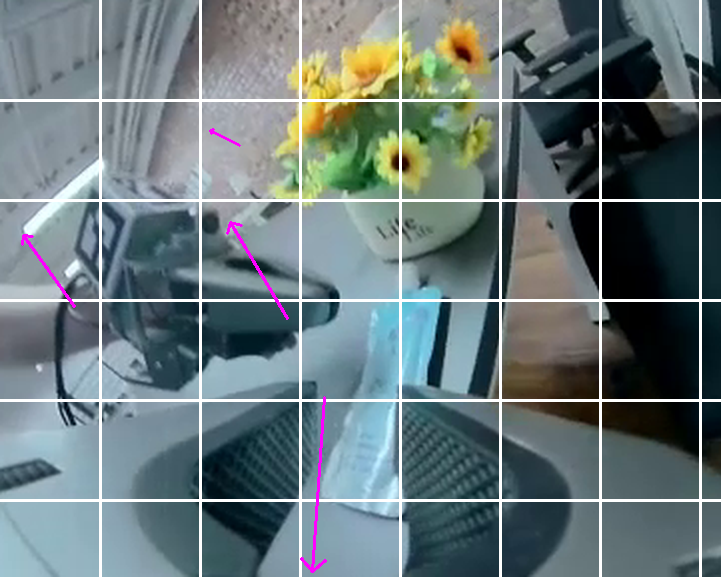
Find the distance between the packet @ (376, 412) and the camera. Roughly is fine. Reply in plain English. Estimated at 19 centimeters.
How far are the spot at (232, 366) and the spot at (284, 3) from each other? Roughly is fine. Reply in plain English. approx 228 centimeters
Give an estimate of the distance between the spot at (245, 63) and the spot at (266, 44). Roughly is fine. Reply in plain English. I get 31 centimeters.
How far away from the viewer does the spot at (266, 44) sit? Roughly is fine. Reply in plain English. Roughly 173 centimeters from the viewpoint.
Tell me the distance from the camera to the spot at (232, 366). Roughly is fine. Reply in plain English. 40 centimeters or so.
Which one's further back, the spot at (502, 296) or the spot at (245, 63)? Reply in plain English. The spot at (245, 63), I'd say.
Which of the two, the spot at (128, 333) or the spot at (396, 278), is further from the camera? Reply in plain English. The spot at (396, 278).
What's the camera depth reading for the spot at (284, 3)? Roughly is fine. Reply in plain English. Around 143 centimeters.
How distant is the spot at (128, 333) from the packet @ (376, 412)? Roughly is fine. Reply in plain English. I get 18 centimeters.
